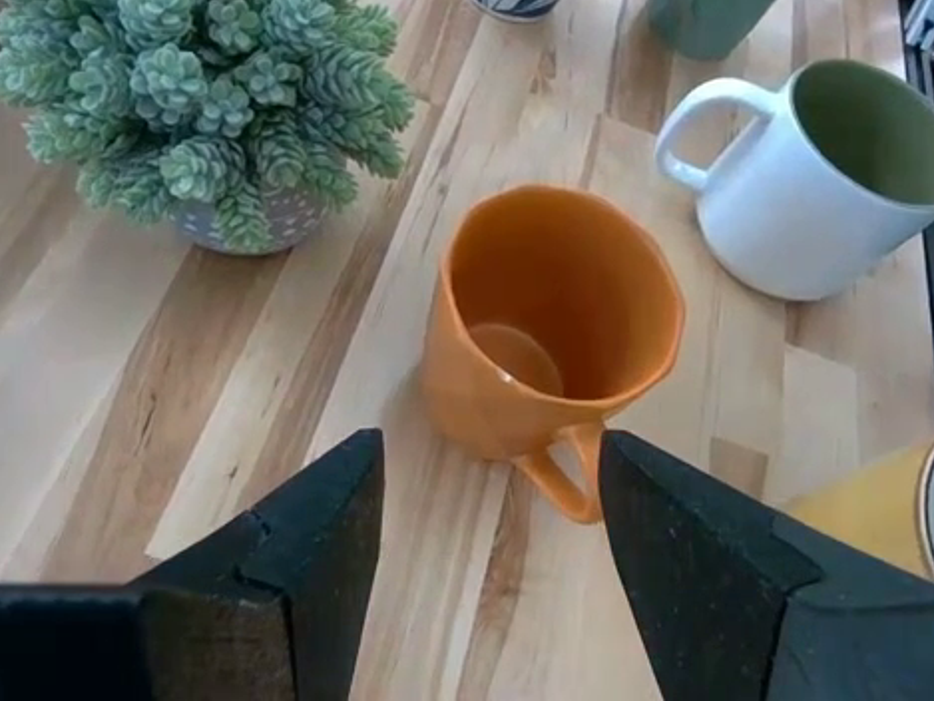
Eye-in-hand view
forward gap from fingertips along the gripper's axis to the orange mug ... 18.4 cm
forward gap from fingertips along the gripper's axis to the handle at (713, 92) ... 24.4 cm
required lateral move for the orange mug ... right
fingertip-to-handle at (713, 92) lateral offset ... 12.3 cm to the right
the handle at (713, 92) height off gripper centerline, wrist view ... 6.6 cm up
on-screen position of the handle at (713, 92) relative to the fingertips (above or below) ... above
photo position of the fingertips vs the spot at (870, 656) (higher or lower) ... higher
